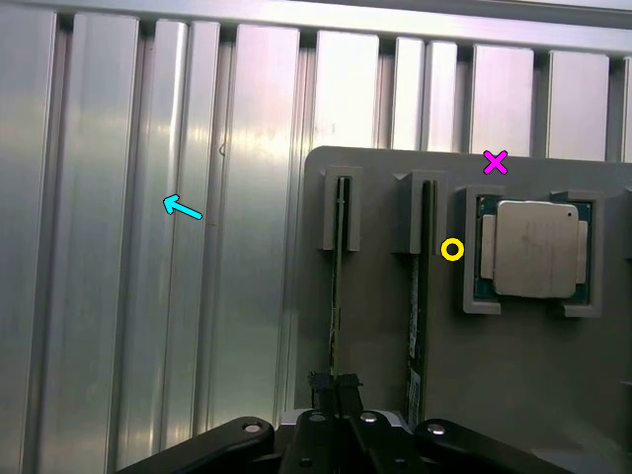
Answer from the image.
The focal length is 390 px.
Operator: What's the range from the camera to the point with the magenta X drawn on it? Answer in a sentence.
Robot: Looking through the camera, the point with the magenta X drawn on it is about 18.8 centimeters away.
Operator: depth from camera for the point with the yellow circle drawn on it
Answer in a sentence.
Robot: The distance between the lens and the point with the yellow circle drawn on it is 18.3 centimeters.
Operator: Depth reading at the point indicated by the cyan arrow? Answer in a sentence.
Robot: The point indicated by the cyan arrow sits 18.9 centimeters from the camera.
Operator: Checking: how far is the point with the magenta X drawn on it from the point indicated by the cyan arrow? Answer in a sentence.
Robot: Measured in 3D, the distance from the point with the magenta X drawn on it to the point indicated by the cyan arrow is 16.1 centimeters.
